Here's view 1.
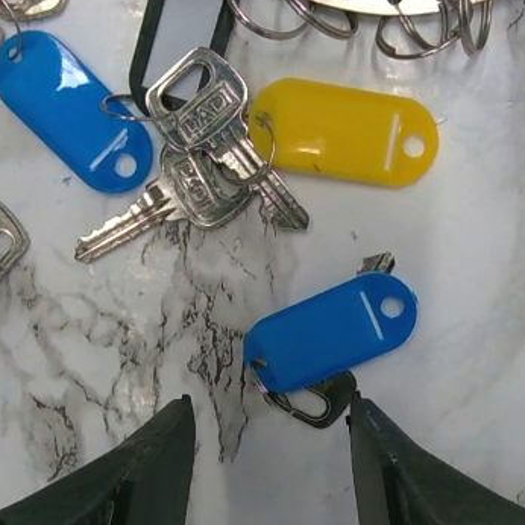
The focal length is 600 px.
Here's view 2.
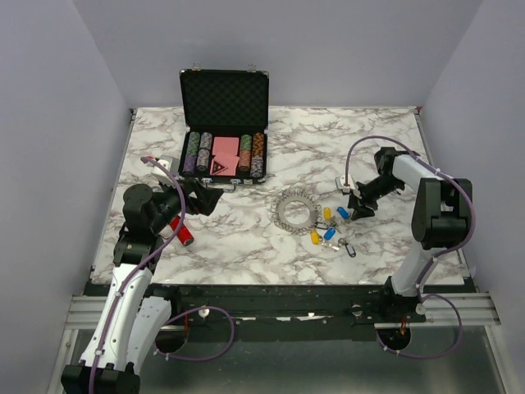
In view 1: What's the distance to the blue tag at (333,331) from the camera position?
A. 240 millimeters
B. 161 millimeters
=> B.
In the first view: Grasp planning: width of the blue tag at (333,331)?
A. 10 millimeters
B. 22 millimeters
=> B.
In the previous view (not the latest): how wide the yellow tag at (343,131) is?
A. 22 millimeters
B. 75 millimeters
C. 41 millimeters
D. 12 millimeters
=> A.
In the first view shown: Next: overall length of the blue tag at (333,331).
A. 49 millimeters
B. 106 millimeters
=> A.
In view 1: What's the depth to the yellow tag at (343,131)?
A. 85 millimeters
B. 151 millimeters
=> B.
